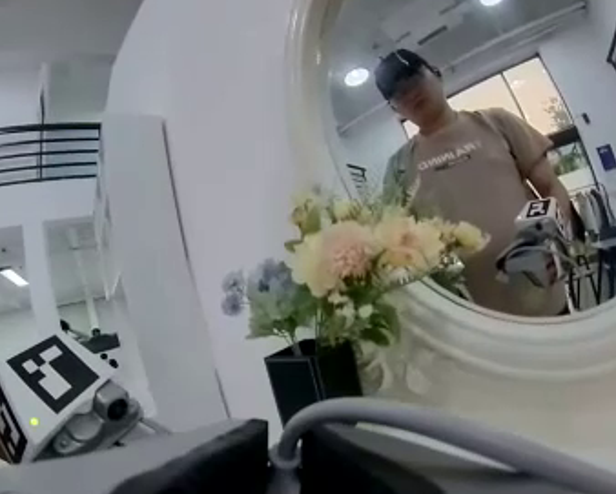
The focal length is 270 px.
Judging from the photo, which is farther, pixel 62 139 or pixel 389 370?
pixel 62 139

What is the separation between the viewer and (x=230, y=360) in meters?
0.832

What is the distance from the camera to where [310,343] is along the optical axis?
1.281ft

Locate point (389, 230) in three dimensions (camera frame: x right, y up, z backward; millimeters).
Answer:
(75, 16, -253)

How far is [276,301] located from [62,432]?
0.325m

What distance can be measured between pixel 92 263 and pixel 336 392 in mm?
4401

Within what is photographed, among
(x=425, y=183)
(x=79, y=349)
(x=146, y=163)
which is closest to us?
(x=79, y=349)

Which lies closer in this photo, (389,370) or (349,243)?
(349,243)

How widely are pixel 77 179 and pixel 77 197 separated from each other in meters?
0.244

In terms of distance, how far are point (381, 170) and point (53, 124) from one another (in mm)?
4174

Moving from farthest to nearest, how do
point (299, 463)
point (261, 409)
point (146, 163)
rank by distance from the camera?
point (146, 163), point (261, 409), point (299, 463)

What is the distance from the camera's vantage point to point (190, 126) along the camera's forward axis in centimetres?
86.3

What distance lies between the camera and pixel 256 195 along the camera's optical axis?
58.6 cm

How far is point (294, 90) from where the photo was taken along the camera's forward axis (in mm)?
422

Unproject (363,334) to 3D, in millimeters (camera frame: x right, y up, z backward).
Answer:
(61, -93, -284)

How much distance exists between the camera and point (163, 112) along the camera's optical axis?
1.099m

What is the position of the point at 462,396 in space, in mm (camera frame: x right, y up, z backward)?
(192, -176, -285)

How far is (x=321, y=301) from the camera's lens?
0.940ft

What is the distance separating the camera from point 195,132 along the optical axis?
2.716 feet

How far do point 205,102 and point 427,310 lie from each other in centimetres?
81.0

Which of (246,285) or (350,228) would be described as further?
(246,285)

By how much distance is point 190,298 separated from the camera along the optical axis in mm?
970

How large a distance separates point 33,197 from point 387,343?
3.621 m
